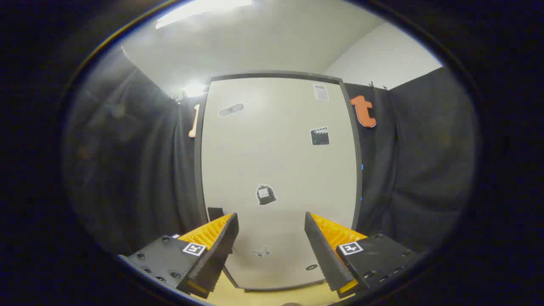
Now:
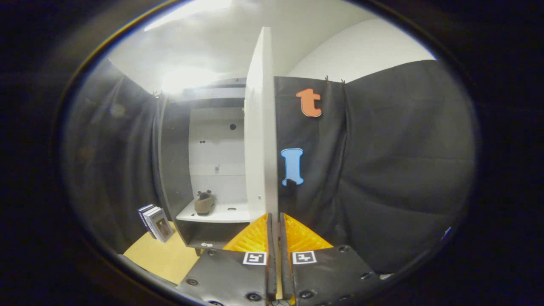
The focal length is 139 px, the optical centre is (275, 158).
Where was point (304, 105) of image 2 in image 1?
[359, 114]
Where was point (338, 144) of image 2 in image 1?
[393, 155]
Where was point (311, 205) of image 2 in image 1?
[366, 223]
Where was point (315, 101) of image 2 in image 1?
[368, 109]
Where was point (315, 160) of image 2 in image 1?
[373, 175]
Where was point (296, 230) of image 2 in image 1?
on the gripper
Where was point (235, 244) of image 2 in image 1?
on the gripper
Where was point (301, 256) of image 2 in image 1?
on the gripper
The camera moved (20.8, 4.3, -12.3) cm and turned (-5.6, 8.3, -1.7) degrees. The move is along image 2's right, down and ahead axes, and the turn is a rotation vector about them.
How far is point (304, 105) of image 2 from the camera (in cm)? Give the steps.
Same point in image 1: (359, 114)
Lens distortion: too large to triangulate
Depth by eye ~ 82.6 cm
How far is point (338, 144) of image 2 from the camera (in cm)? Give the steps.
Same point in image 1: (393, 155)
Lens distortion: too large to triangulate
Depth by eye ~ 83.4 cm
